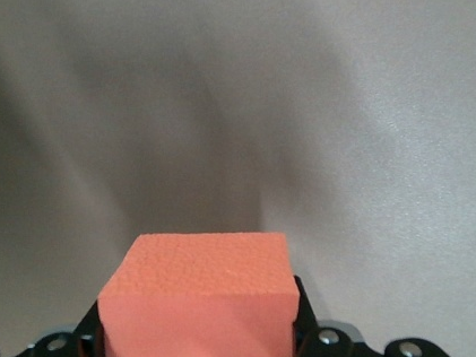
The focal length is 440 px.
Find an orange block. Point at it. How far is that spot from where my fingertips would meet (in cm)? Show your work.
Where the fingertips would meet: at (205, 294), depth ~ 16.4 cm
Orange block: at (198, 308), depth ~ 12.4 cm
Forward = object depth - fingertip depth = 12.4 - 16.4 = -4.0 cm
Right of the fingertips ~ 0.1 cm
Down from the fingertips ~ -1.0 cm
Total distance = sqrt(forward**2 + right**2 + down**2) = sqrt((-4.0)**2 + 0.1**2 + (-1.0)**2) = 4.1 cm
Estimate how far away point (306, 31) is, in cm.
20.2
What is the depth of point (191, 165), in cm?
21.7
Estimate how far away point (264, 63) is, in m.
0.207
